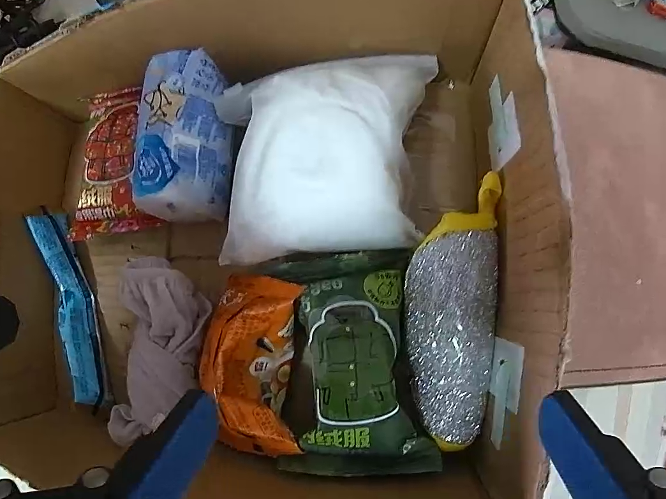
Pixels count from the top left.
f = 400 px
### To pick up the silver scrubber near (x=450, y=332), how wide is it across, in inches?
Roughly 1.8 inches

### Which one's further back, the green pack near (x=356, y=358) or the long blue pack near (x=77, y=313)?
The long blue pack

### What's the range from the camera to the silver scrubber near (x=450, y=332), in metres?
Roughly 0.190 metres

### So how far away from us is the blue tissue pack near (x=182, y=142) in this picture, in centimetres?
Roughly 19.4 centimetres

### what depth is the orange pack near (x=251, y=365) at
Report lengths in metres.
Roughly 0.196 metres

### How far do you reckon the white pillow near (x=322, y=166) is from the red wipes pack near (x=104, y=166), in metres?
Roughly 0.158 metres

